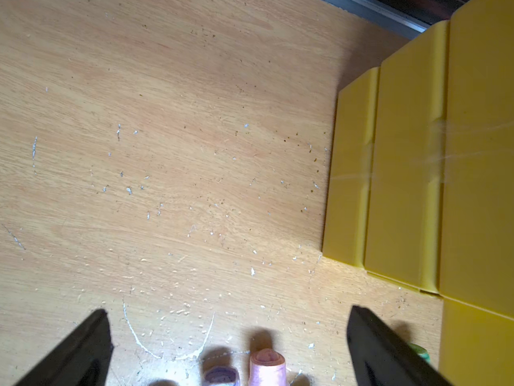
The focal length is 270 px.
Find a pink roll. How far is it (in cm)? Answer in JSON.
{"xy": [266, 378], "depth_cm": 27.1}
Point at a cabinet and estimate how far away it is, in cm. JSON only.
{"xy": [498, 175], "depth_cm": 16.2}
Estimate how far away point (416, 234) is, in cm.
20.5
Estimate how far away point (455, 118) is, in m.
0.195
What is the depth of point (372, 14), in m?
0.401
